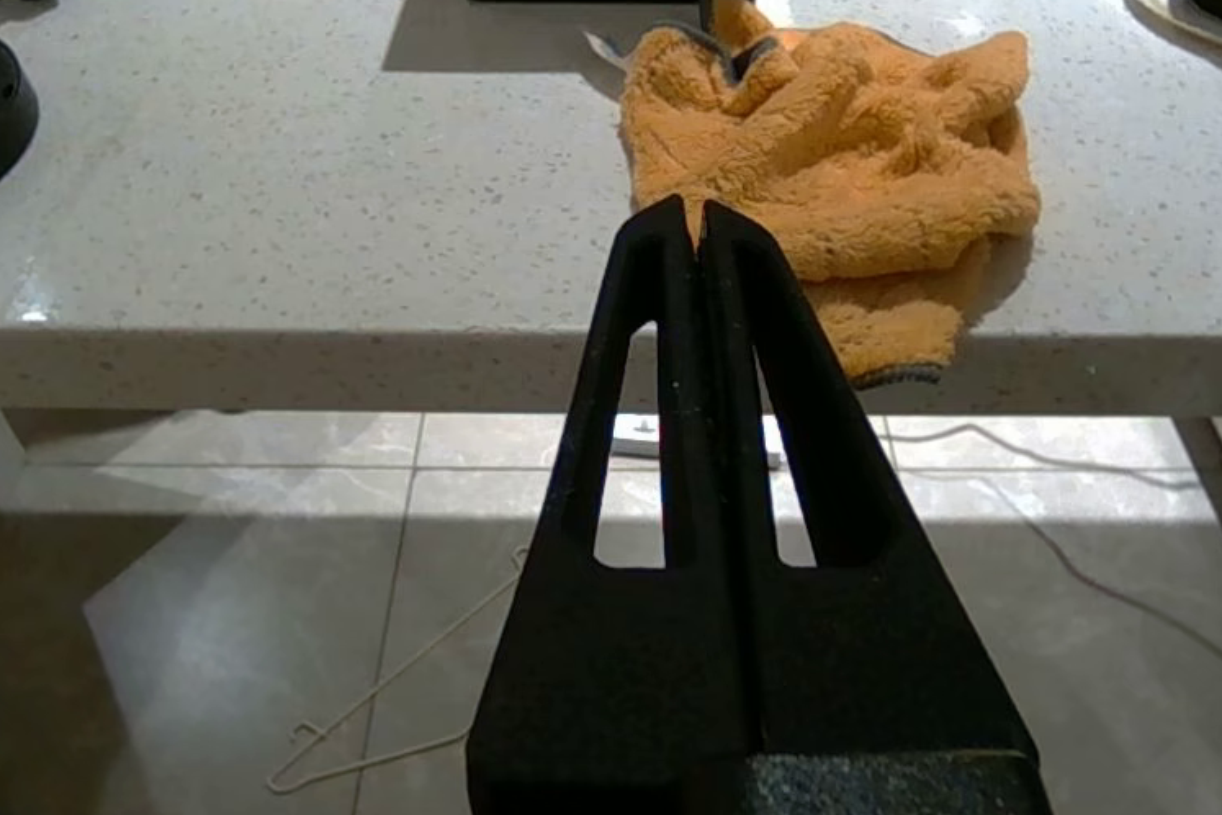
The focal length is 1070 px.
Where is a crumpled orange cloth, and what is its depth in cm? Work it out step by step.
Position in the image: (844, 166)
Edge pixels: (628, 159), (1033, 225)
Apparent size = sqrt((1033 - 628)^2 + (225 - 159)^2) = 410 px
True size ≈ 13.8 cm
Depth = focal length * true size / apparent size = 1070 * 13.8 / 410 = 36.0 cm
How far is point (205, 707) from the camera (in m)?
1.209
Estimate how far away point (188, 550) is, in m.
1.363
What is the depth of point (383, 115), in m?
0.424
